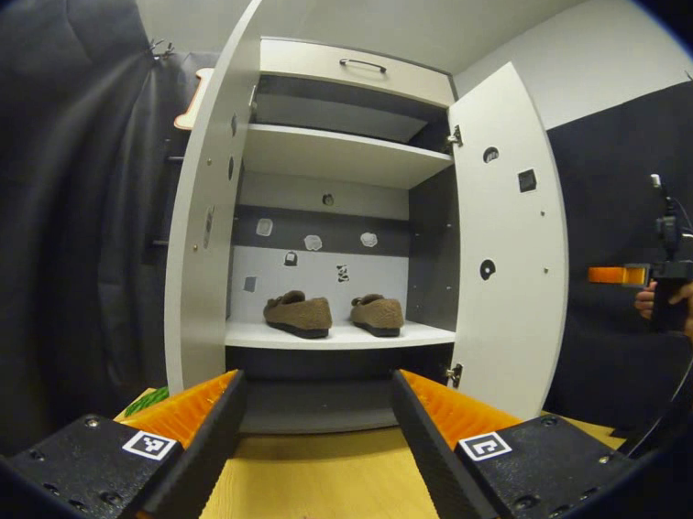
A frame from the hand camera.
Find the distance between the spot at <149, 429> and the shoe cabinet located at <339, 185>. 0.760 meters
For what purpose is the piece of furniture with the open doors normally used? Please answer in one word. Storage
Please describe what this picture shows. The picture shows an open white and grey cabinet with a pair of brown fuzzy shoes on one of its shelves, viewed from between two black and orange gripper fingers.
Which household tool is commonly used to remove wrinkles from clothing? A clothes iron
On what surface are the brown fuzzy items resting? They are resting on a white shelf inside an open cabinet.
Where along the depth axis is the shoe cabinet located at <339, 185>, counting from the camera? 0.767 meters
